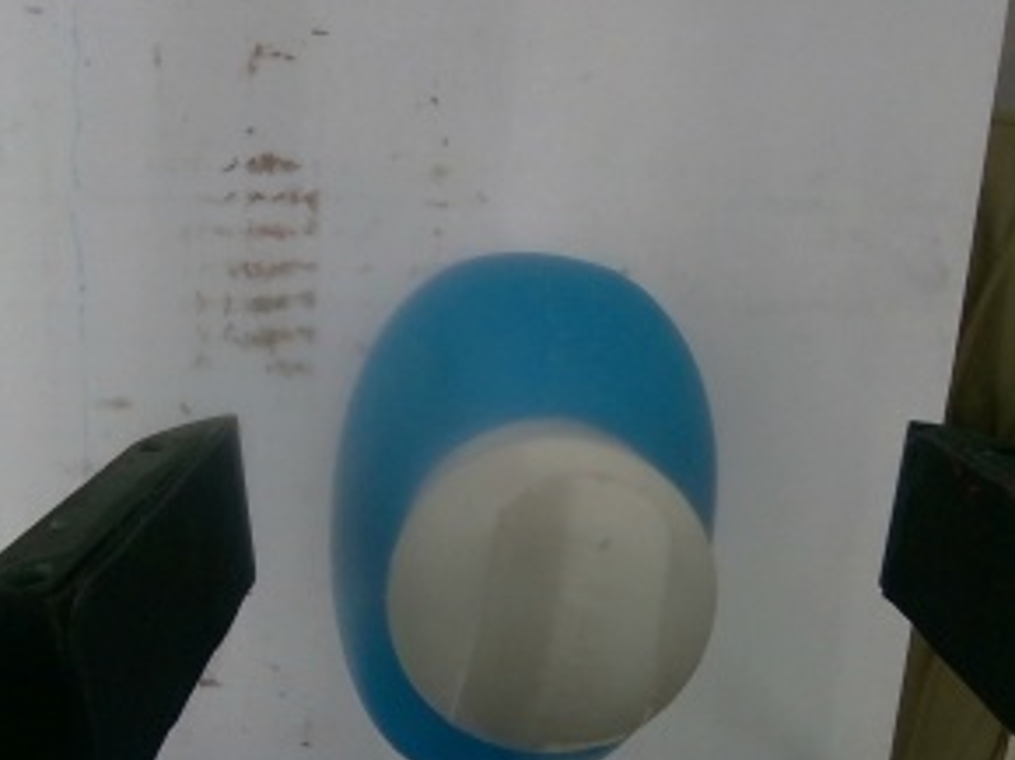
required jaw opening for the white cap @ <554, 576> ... 3.2cm
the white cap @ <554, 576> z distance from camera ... 7.0cm
